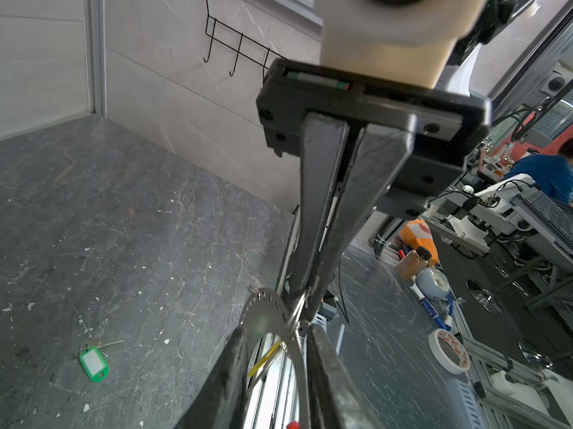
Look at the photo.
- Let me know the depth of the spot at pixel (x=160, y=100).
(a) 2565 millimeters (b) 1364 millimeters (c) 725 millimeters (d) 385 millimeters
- (c) 725 millimeters
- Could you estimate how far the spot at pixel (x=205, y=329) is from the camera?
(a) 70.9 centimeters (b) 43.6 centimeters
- (b) 43.6 centimeters
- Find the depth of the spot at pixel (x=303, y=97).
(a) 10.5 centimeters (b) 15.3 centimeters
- (a) 10.5 centimeters
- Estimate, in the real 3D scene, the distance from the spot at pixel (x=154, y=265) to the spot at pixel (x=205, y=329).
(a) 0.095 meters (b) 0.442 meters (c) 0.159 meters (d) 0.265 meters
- (c) 0.159 meters
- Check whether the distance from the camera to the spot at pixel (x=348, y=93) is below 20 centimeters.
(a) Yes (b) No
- (a) Yes
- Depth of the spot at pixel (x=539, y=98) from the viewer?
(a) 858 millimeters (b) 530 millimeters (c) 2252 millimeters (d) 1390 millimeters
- (b) 530 millimeters
